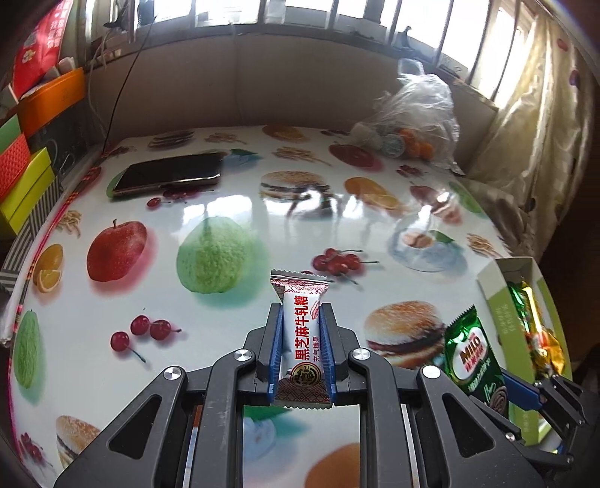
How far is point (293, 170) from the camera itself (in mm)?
307

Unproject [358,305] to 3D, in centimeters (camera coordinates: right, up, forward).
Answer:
(5.2, -4.6, 19.1)

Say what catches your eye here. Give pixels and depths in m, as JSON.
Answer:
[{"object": "desk", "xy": [232, 210], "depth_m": 0.243}]

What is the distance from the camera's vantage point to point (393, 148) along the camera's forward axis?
15.02 inches

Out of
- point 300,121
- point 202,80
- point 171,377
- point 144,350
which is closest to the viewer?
point 171,377

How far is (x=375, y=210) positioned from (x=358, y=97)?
0.311 meters

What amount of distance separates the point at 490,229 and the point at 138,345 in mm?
508

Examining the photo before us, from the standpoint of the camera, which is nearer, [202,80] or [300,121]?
[202,80]

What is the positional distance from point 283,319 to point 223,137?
1.183ft

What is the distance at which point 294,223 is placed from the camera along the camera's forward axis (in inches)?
9.49

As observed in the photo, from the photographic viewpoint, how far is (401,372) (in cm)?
7.0

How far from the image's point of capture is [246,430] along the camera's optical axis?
118 mm

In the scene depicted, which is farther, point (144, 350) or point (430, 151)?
point (430, 151)

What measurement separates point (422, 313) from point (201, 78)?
20.44 inches

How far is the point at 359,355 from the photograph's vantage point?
0.251 feet

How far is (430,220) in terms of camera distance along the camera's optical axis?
28.3cm

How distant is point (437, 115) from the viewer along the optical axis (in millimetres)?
304

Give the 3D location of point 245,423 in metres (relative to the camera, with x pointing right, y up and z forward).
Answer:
(-0.036, -0.116, 0.121)
